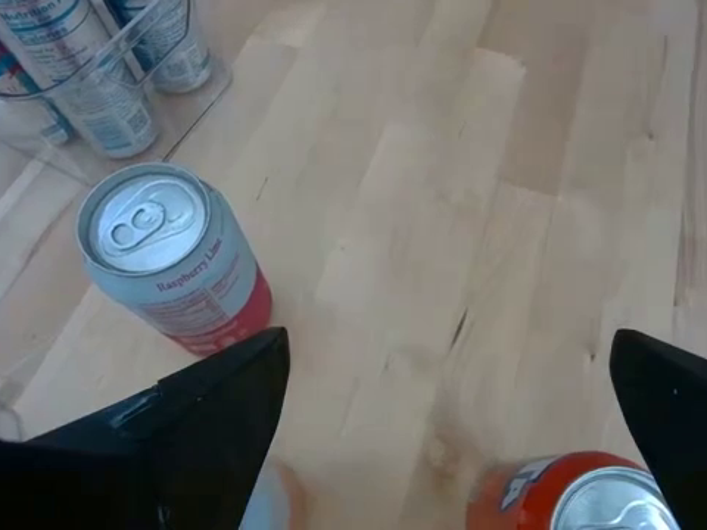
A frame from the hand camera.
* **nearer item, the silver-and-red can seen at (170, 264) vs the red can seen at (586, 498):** the red can
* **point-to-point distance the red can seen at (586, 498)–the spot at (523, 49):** 15.0 inches
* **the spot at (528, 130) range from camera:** 14.8 inches
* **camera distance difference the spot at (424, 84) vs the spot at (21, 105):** 2.6 inches
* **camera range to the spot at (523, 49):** 16.3 inches
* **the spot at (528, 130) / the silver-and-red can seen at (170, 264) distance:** 11.7 inches
